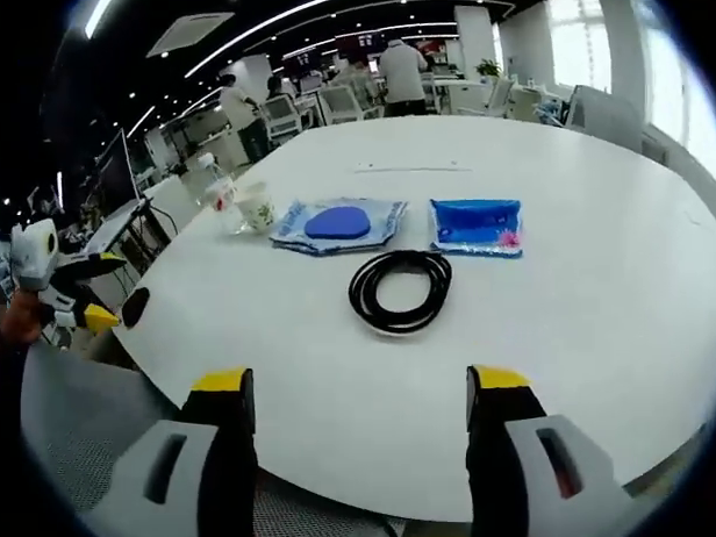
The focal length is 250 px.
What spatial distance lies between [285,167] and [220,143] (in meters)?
4.58

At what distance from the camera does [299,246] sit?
365mm

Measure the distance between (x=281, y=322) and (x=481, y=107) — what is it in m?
2.96

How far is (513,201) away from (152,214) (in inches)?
41.32

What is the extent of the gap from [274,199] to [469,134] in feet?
1.96

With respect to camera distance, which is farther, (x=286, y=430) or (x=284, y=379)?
(x=284, y=379)

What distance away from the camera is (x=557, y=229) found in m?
0.28

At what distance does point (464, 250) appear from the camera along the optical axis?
0.960ft

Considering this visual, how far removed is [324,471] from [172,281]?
452 mm

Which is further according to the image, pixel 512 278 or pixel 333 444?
pixel 512 278

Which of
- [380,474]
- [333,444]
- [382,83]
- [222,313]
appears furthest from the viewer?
[382,83]

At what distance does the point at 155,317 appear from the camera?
0.33 meters

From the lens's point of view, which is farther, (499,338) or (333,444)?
(499,338)

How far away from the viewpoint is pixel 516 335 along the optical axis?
203 mm

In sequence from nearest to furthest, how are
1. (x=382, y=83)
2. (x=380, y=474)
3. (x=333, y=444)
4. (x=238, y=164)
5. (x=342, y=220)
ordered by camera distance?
1. (x=380, y=474)
2. (x=333, y=444)
3. (x=342, y=220)
4. (x=382, y=83)
5. (x=238, y=164)

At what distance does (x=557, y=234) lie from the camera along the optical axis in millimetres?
278

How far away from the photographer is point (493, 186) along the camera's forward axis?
391mm

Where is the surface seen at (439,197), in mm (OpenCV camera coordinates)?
(141, -123, 396)

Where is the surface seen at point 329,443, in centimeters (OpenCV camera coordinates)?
(-2.5, 15.1, 17.3)

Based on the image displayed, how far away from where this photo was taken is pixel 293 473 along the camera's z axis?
154mm

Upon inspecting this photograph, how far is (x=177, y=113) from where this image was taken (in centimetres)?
348.0

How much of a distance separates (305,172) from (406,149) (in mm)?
274

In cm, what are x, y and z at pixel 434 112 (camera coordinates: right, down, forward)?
(83.3, -171.2, 221.5)
